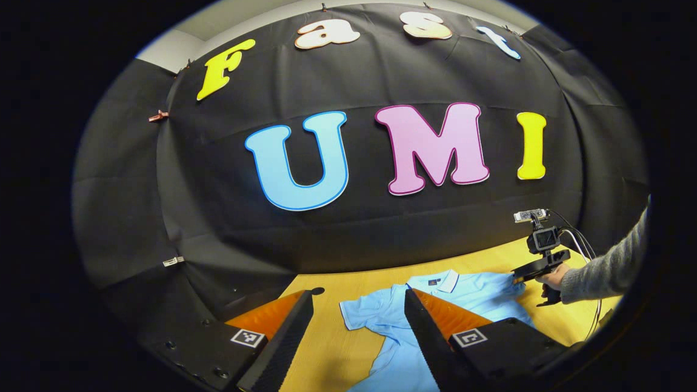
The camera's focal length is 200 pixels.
Q1. What's the camera depth reading for pixel <363, 229>? Give it in cm. Tell me briefly.
A1. Roughly 61.7 centimetres from the viewpoint.

Q2. In this picture, how far from the camera is pixel <338, 222>? Give it in cm. Tell me briefly.
A2. Maybe 61.3 centimetres.

Q3. how far pixel <210, 125> from pixel <363, 229>
Give it in cm. Tell me briefly.
A3. They're about 73.4 centimetres apart.

Q4. Depth reading at pixel <253, 126>? Give it in cm. Tell me briefly.
A4. It's about 55.7 centimetres away.

Q5. Compute the norm of the vector from pixel <253, 126> to pixel <426, 238>. Give it in cm. Tell me briefly.
A5. Close to 73.2 centimetres.

